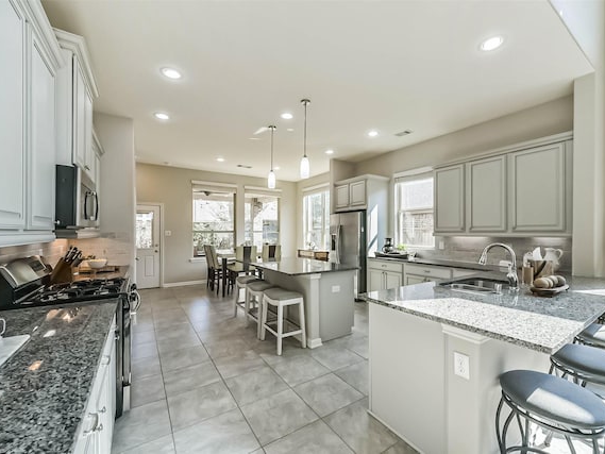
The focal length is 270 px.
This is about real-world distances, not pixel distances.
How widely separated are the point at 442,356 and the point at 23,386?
1.84 meters

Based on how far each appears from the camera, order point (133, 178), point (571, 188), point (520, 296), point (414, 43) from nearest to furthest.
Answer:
point (520, 296), point (414, 43), point (571, 188), point (133, 178)

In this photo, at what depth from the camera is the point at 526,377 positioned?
1.34 meters

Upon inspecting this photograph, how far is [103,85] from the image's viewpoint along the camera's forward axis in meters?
2.91

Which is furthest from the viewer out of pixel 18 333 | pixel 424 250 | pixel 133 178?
pixel 424 250

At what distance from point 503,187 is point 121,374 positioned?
14.1 ft

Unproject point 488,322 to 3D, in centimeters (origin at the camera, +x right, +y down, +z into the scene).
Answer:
(92, 47, 132)

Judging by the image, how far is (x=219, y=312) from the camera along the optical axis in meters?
4.65

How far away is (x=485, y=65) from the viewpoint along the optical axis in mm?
2465

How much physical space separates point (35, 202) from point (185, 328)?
116 inches

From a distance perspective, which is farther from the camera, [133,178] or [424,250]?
[424,250]

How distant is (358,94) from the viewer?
3.03 metres

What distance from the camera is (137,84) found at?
113 inches

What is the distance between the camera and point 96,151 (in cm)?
323

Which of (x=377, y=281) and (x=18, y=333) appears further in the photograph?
(x=377, y=281)

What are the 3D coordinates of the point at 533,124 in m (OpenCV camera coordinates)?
(2.89, -1.28, 3.30)

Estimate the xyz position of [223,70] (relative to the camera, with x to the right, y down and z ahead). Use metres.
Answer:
(-0.74, -1.48, 2.61)

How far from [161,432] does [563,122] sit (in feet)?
16.1

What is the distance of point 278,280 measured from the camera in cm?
398

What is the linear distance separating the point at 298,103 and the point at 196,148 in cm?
268

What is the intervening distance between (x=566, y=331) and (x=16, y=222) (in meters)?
2.50

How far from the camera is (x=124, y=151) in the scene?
12.2 ft

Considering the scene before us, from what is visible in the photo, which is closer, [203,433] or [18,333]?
[18,333]
